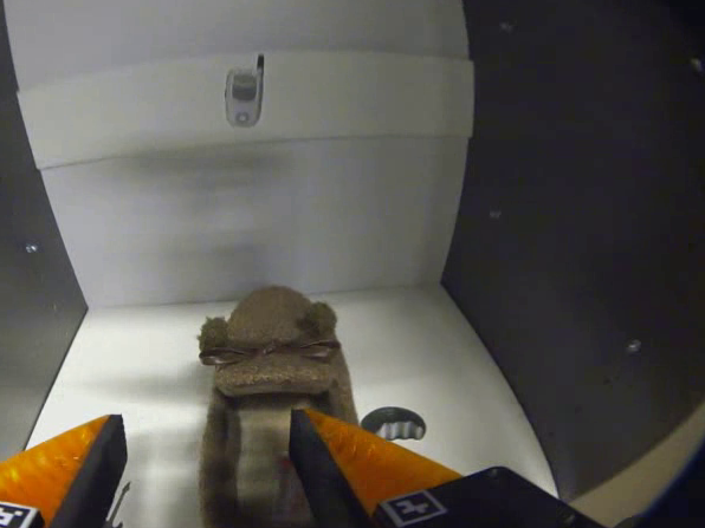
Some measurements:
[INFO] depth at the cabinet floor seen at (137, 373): 24.8 cm
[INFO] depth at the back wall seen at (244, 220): 29.7 cm
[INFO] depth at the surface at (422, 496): 7.5 cm
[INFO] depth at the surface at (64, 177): 22.9 cm
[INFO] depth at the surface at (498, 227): 28.3 cm
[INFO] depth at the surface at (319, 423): 13.0 cm
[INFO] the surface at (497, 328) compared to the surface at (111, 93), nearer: The surface at (111, 93)
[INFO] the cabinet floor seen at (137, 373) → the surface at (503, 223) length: 30.2 cm
